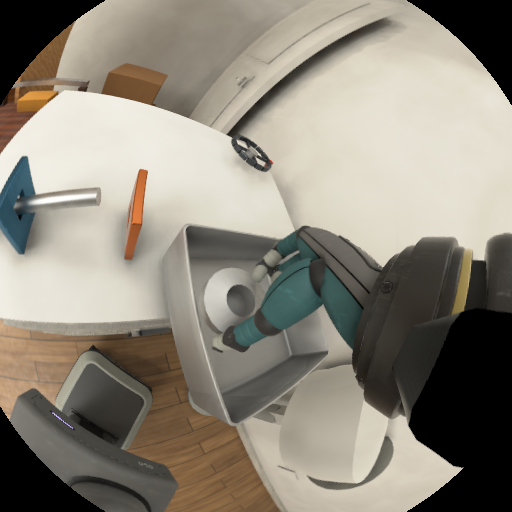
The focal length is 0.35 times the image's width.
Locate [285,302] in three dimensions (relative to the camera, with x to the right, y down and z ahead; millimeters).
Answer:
(14, 21, 79)

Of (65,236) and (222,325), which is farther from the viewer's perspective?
(65,236)

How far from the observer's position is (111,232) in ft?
0.627

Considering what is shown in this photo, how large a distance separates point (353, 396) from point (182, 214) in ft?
1.859

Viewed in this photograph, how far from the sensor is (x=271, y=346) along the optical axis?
11.77 inches

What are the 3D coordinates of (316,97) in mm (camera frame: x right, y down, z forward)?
(307, -803, 617)

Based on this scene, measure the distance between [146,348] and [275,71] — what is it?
1746mm

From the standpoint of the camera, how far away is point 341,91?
1.700 feet

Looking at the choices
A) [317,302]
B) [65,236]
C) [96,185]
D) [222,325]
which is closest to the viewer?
[317,302]

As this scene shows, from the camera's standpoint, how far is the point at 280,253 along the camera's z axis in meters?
0.150

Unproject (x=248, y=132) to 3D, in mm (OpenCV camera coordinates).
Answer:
(-49, -803, 972)

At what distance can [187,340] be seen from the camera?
0.540 ft

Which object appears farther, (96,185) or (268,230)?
(268,230)

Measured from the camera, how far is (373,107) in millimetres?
434

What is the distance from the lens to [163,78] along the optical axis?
72.7 cm

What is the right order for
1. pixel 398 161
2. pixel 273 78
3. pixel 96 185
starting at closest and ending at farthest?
pixel 96 185 < pixel 398 161 < pixel 273 78

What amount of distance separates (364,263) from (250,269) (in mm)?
290

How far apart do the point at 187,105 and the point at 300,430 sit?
268.1 cm

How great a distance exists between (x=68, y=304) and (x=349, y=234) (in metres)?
0.708

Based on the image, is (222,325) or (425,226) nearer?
(222,325)

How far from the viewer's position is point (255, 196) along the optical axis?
48.2 cm

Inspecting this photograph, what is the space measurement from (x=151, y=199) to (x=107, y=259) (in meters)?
0.129

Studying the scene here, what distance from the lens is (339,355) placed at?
1.784 ft
